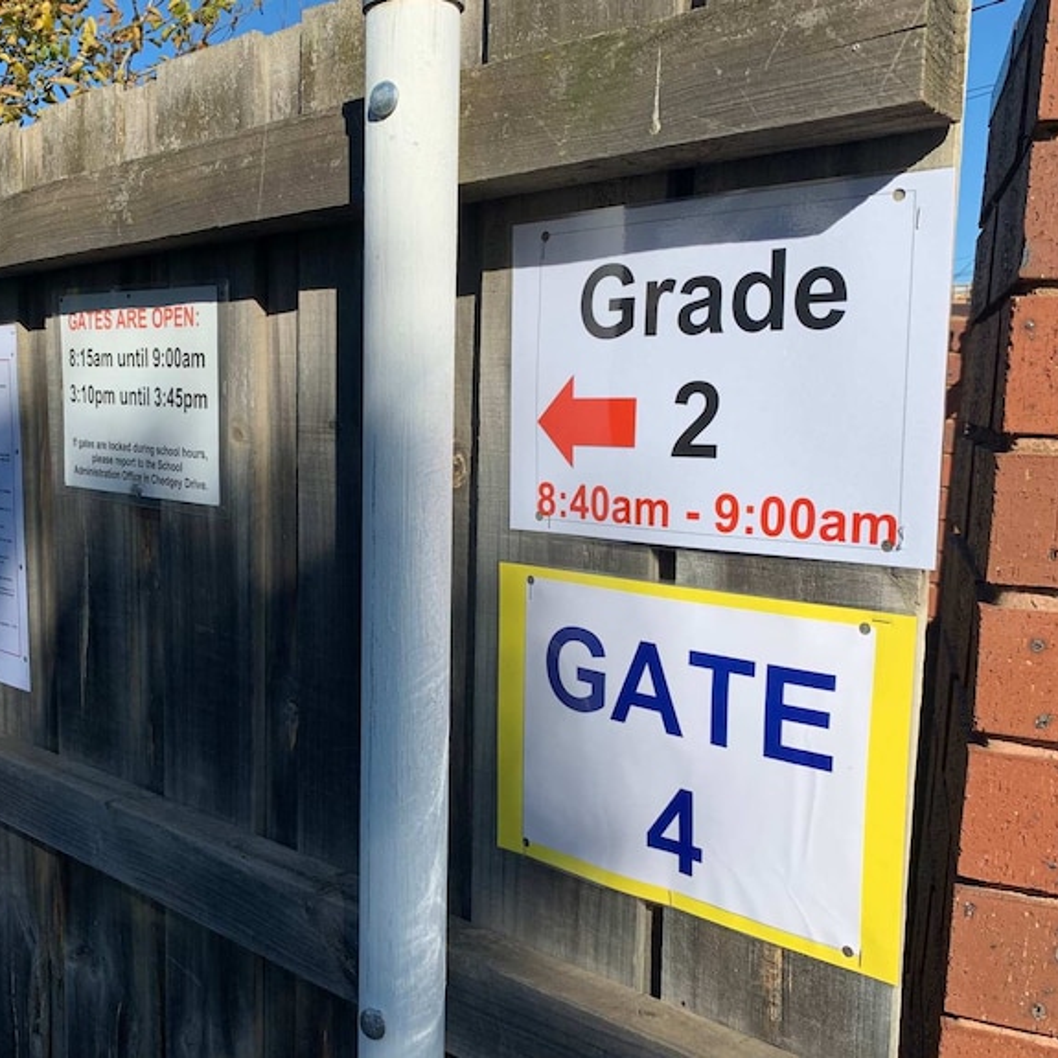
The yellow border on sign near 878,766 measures 0.38 meters across.
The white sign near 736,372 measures 0.39 meters across.
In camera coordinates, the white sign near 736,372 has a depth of 1.43 meters.
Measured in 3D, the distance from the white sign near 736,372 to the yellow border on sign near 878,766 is 0.37 meters.
